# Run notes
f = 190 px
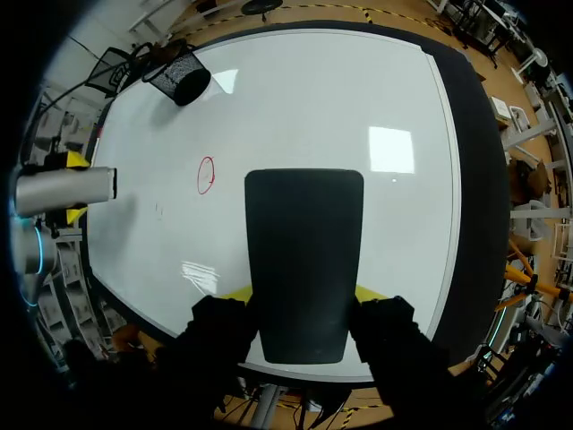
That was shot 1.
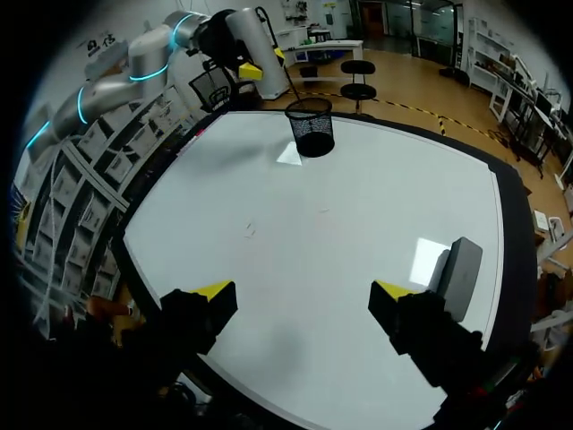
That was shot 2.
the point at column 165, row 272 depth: 299 mm
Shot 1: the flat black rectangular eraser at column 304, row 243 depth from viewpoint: 79 mm
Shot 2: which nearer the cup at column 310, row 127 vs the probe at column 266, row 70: the probe
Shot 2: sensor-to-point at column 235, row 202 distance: 351 mm
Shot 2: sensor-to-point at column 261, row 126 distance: 479 mm
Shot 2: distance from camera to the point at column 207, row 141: 514 mm
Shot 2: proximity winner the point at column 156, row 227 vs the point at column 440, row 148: the point at column 440, row 148
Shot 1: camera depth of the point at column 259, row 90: 224 mm
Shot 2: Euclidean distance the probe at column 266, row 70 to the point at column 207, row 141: 360 mm
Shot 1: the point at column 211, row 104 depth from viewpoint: 234 mm
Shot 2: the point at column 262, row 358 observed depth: 199 mm
